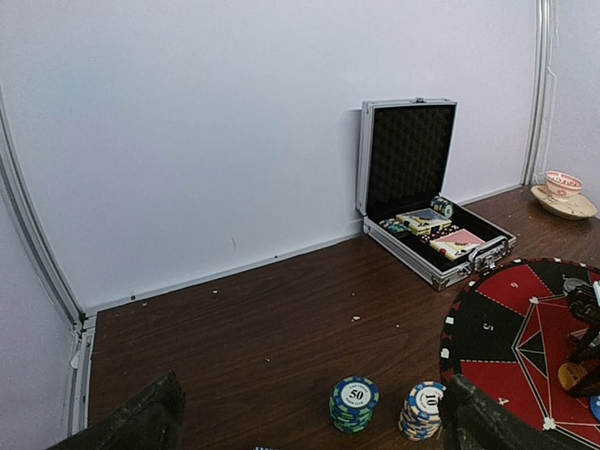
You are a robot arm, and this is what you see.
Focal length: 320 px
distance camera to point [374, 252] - 532 mm
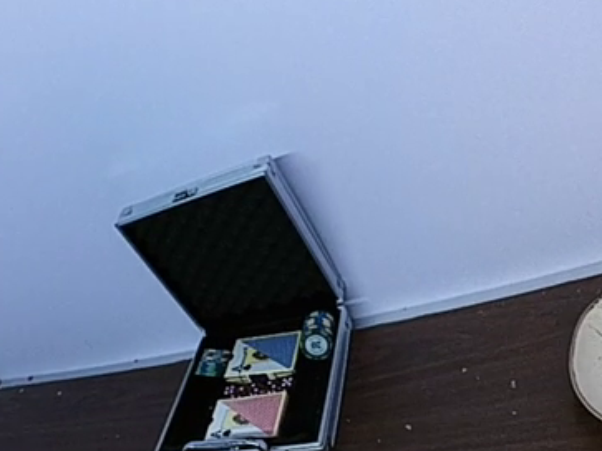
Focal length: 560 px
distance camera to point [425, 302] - 676 mm
